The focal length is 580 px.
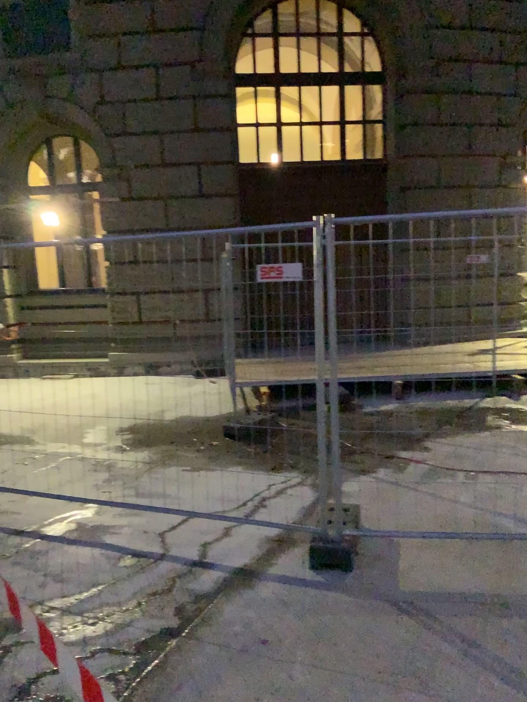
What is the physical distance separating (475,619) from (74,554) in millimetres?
2266

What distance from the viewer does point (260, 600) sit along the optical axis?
2.96 metres

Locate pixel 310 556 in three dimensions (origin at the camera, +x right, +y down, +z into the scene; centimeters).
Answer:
(28, 123, 337)

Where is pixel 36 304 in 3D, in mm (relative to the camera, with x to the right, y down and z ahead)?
(-1586, -272, 4082)

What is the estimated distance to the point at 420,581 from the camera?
121 inches

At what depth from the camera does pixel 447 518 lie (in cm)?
378

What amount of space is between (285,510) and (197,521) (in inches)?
24.2

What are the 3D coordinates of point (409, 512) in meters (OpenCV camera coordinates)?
(0.97, 1.13, 3.88)

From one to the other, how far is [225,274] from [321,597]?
1.86 m

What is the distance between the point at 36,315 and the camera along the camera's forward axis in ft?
13.4

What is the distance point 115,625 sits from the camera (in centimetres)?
277

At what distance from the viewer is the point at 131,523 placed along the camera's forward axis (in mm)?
3926

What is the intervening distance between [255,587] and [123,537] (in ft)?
3.47

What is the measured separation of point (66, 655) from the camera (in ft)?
8.41

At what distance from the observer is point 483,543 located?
135 inches

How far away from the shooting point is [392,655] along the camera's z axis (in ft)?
8.21
